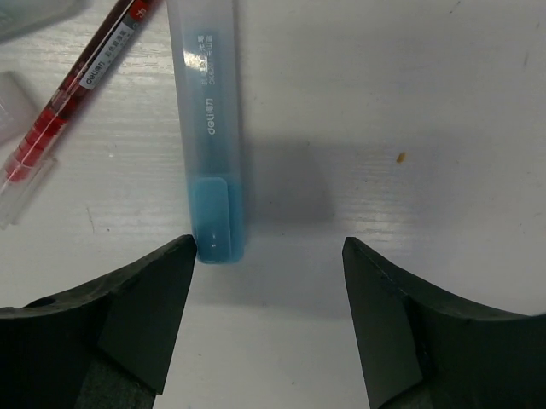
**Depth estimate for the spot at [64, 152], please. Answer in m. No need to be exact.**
0.15 m

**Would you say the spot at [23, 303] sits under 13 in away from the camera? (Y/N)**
Y

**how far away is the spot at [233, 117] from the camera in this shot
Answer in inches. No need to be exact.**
6 in

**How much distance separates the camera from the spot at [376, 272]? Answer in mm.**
102 mm

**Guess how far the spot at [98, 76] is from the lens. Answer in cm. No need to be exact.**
13 cm

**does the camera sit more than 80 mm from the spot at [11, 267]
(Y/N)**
Y

